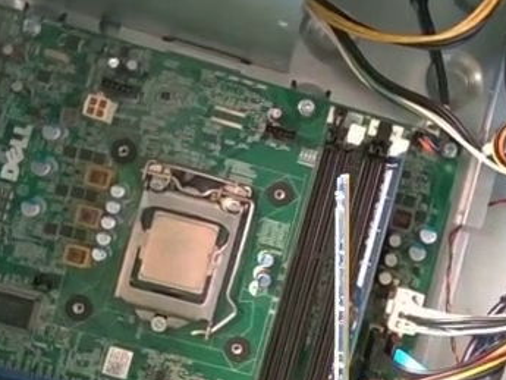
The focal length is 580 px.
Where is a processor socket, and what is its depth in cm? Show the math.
Pixel: (191, 219)
Edges: (169, 323), (206, 175)
Size in pixels = √((206 − 169)² + (323 − 175)²) = 153 px
Real size ≈ 7.0 cm
Depth = focal length × real size / size in pixels = 580 × 7.0 / 153 = 26.5 cm
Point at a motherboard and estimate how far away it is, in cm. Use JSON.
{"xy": [123, 214], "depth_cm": 26.7}
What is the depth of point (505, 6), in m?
0.30
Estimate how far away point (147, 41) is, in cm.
28.2
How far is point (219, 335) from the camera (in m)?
0.27
